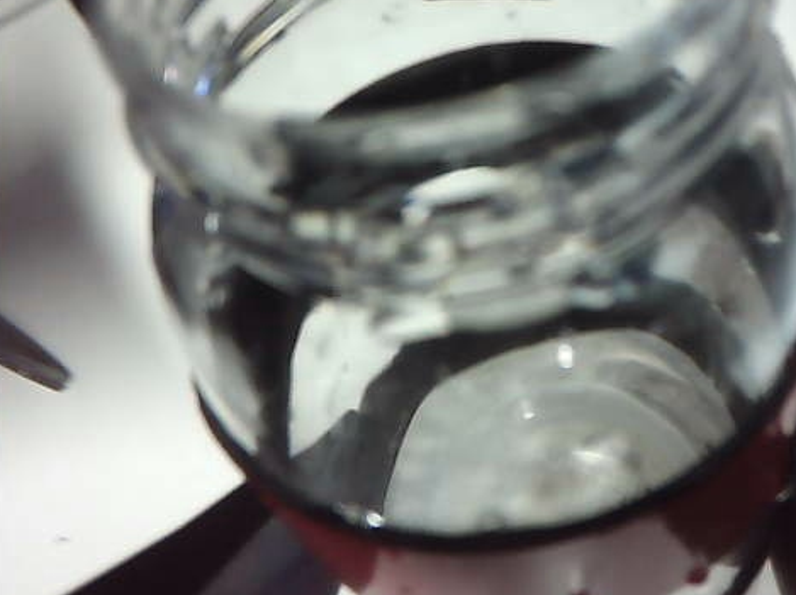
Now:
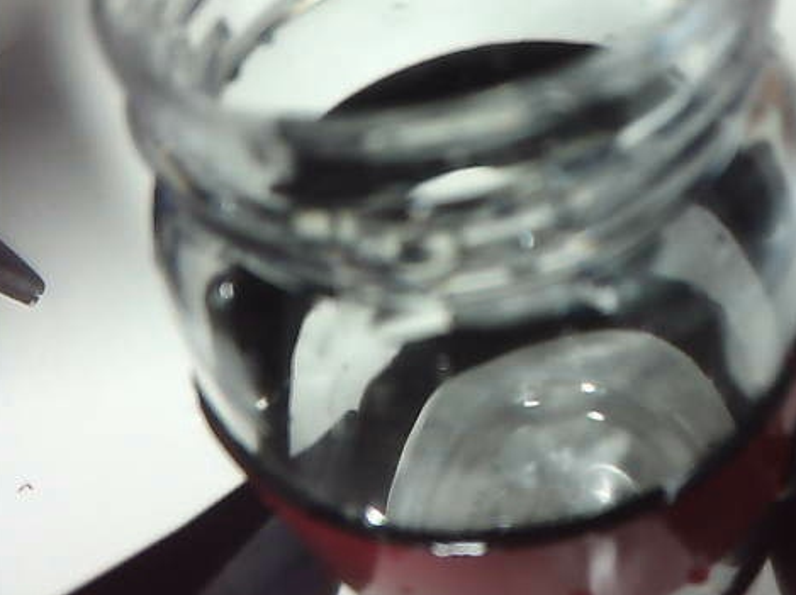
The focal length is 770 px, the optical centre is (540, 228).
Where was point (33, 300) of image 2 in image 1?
[61, 388]
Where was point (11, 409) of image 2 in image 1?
[44, 476]
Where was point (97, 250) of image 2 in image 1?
[114, 345]
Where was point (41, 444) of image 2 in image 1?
[73, 504]
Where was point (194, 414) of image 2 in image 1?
[204, 475]
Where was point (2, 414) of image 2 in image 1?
[36, 481]
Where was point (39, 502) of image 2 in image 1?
[74, 550]
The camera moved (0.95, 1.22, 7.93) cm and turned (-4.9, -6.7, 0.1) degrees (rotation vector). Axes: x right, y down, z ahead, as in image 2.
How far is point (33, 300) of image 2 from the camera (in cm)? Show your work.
In image 1: (61, 388)
Lens distortion: small
Without the rotation = (61, 388) rotated by (4.9, 6.7, -0.1) degrees = (183, 313)
Disparity in x = 183 - 33 = 150 px
Pixels from centre = 183 - 540 = -357 px
Depth = (focal length · move right - pixels from centre · move ahead) / disparity = (770 · 0.95 - (-357) · 7.93) / 150 = (731.5 - (-2831.01)) / 150 = 3562.51 / 150 = 23.8 cm
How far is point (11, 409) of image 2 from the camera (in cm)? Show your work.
In image 1: (44, 476)
Lens distortion: small
Without the rotation = (44, 476) rotated by (4.9, 6.7, -0.1) degrees = (173, 393)
Disparity in x = 173 - 11 = 162 px
Pixels from centre = 173 - 540 = -367 px
Depth = (focal length · move right - pixels from centre · move ahead) / disparity = (770 · 0.95 - (-367) · 7.93) / 162 = (731.5 - (-2910.31)) / 162 = 3641.81 / 162 = 22.5 cm
